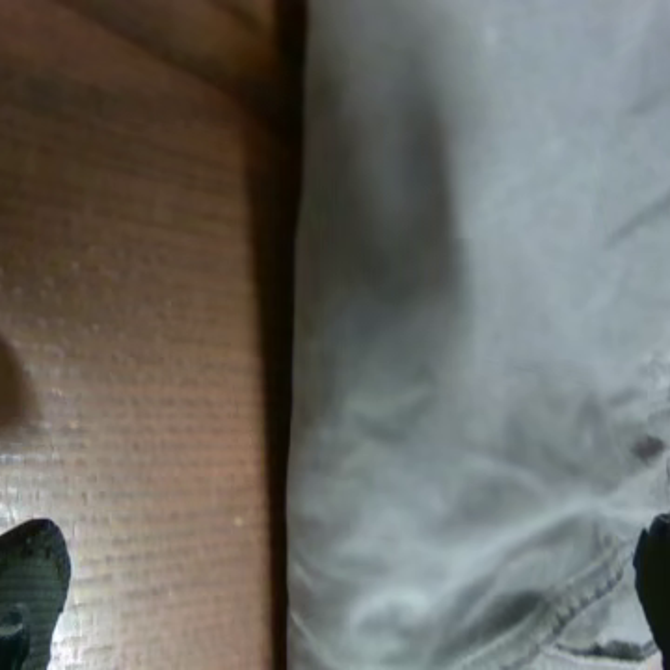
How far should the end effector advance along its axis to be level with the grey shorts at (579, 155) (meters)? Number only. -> 0.090
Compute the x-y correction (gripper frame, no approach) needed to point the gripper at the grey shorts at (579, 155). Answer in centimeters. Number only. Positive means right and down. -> (5.9, -4.5)
